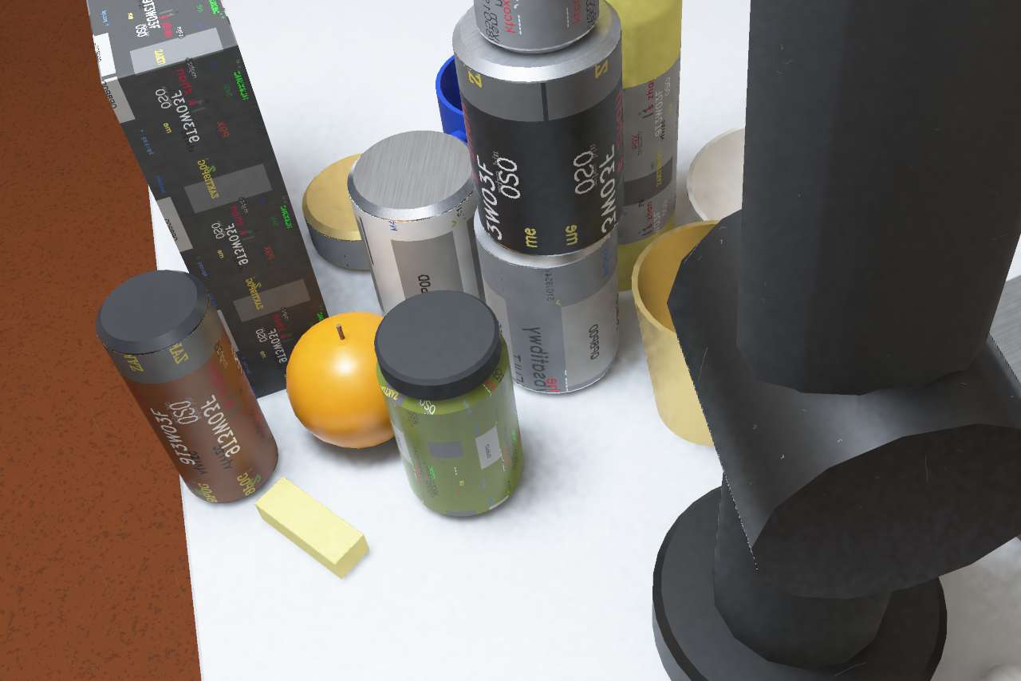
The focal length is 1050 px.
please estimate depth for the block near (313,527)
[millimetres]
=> 538 millimeters.
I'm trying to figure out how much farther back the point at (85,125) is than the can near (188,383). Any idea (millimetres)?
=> 1543 millimeters.
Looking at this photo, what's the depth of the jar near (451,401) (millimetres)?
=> 479 millimeters.
